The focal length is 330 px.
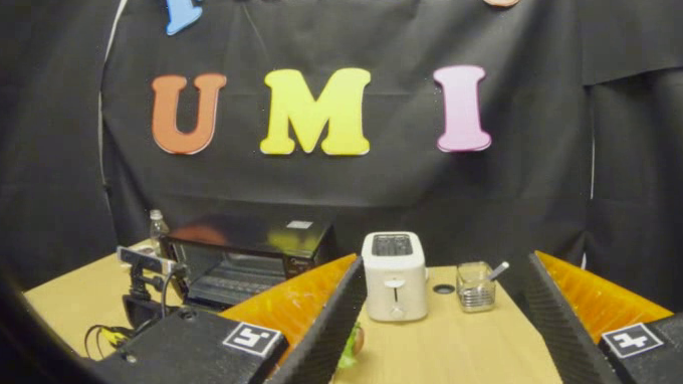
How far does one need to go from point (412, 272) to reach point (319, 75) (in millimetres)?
733

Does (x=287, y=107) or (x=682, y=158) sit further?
(x=287, y=107)

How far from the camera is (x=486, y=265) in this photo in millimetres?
721

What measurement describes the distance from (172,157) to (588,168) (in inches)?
57.13

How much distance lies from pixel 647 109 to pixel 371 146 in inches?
32.51

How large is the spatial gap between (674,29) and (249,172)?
4.351ft

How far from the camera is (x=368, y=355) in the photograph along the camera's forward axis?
515mm

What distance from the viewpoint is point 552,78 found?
0.831m

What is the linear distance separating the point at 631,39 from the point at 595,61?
7.64 inches

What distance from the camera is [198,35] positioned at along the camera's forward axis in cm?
96.4

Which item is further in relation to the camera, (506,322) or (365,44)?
(365,44)

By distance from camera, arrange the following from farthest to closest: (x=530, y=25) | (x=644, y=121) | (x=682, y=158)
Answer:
(x=530, y=25)
(x=644, y=121)
(x=682, y=158)

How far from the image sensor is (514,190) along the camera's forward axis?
926 mm

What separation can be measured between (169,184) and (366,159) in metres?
0.732

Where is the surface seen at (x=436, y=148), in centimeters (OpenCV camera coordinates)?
(28.8, -14.9, 94.6)

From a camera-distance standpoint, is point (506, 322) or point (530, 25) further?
point (530, 25)

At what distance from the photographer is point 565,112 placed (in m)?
0.838

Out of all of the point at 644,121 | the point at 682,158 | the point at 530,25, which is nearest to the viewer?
the point at 682,158

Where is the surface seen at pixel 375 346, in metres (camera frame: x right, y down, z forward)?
(0.037, 0.329, 0.543)

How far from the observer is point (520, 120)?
889 mm

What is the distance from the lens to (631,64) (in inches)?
21.47

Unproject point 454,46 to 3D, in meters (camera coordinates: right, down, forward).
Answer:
(0.344, -0.524, 0.887)

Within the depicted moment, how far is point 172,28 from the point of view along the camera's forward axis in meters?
0.952
